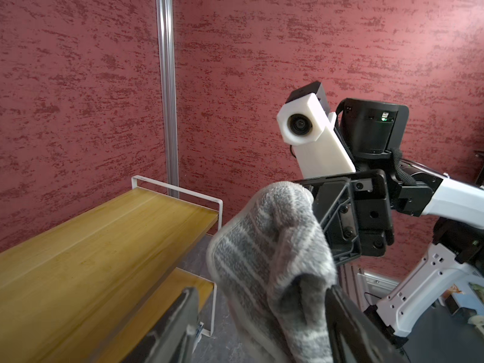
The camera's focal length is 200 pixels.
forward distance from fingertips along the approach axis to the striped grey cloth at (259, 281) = 28 millimetres
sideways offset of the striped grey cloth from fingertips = left: 2 millimetres
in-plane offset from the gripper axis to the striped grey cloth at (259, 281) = left: 2 millimetres, down: 26 millimetres
